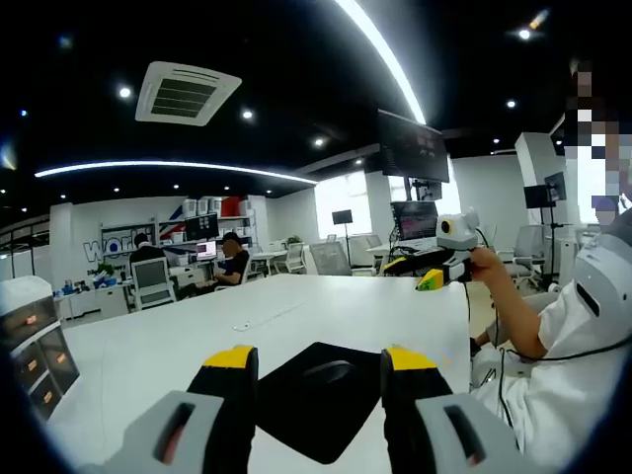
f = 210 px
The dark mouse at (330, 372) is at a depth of twenty-nine centimetres.
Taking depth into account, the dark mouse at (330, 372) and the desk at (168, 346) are forty-five centimetres apart.
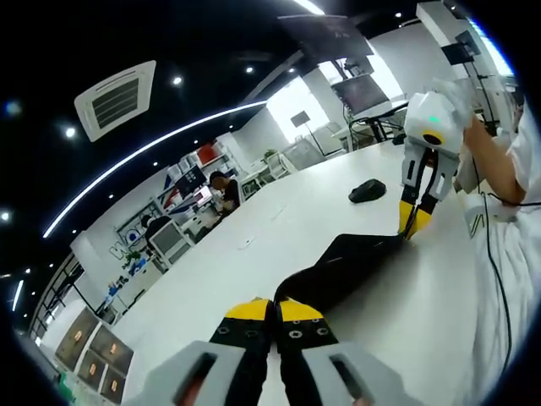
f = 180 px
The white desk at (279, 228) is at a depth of fifty-four centimetres.
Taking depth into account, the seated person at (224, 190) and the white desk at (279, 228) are one hundred ninety-three centimetres apart.
